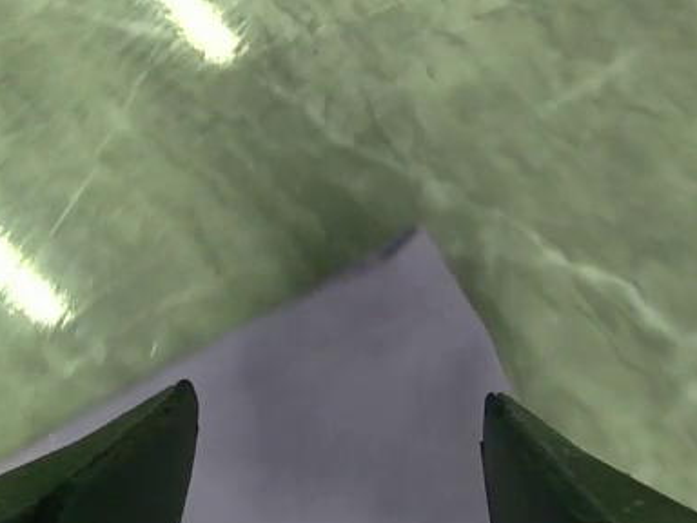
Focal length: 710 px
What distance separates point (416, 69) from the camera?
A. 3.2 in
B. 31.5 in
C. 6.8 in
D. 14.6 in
C.
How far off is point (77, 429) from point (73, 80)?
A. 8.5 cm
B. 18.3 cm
A.
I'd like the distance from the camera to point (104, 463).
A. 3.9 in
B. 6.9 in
A.
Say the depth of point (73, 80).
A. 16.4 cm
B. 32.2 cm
A.
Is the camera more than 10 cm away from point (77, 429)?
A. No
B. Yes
B.
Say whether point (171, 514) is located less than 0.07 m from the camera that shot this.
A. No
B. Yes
A.
